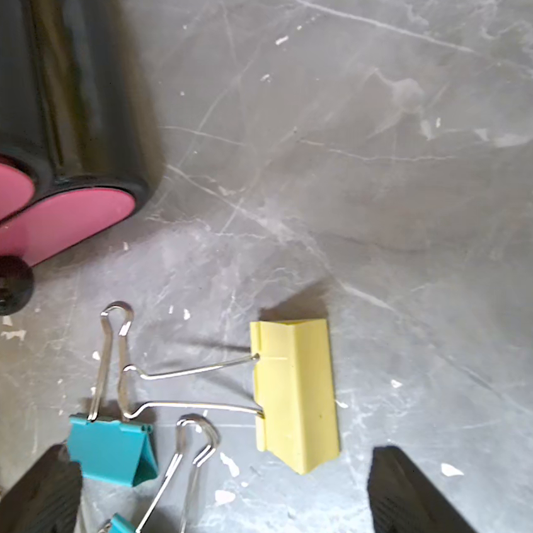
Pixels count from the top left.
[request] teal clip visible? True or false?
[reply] true
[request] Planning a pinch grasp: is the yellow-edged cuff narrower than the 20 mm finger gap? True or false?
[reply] I can't tell, because I don't see any yellow-edged cuff.
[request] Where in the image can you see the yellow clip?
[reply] (295, 392)
